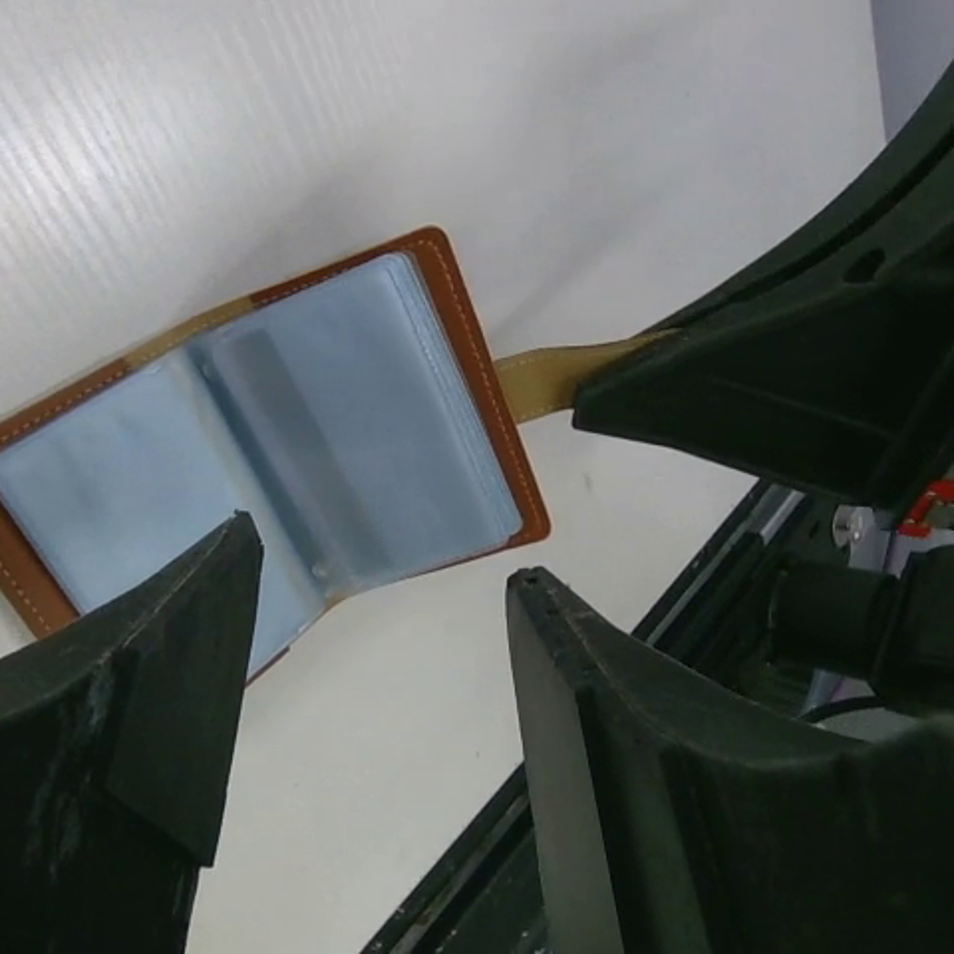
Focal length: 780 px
left or right from the fingertips to the wallet @ (334, 406) - left
the strap @ (541, 378) from gripper fingertips - 3.8 in
remaining stroke from fingertips to the wallet @ (334, 406) - 2.8 in
